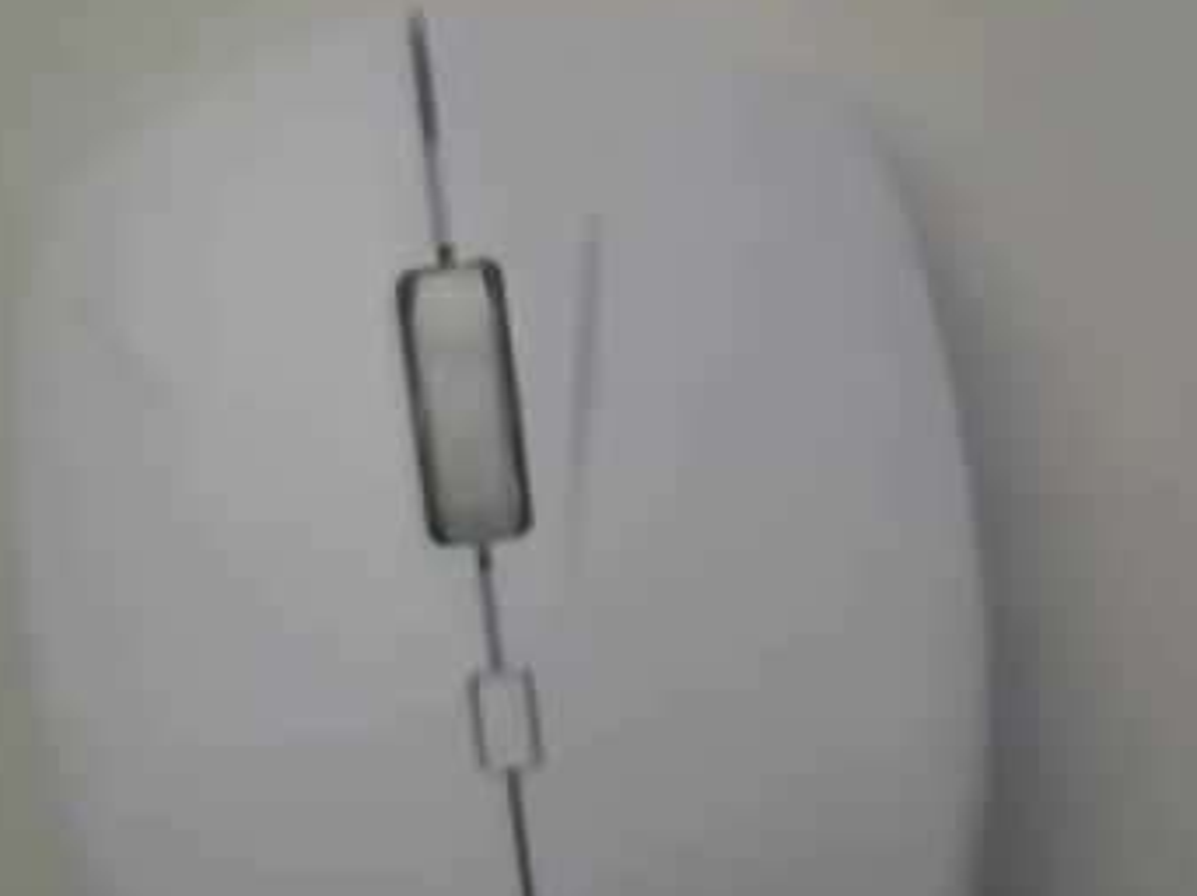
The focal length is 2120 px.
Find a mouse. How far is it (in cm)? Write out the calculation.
Pixel: (502, 547)
Opposite edges: (47, 742), (985, 629)
Size in the image = sqrt((985 - 47)**2 + (742 - 629)**2) = 945 px
Physical size ~ 5.8 cm
Distance from the camera = focal length * physical size / size in the image = 2120 * 5.8 / 945 = 13.0 cm
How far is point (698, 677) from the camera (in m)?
0.124
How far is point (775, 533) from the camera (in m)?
0.123
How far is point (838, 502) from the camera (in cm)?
12.4
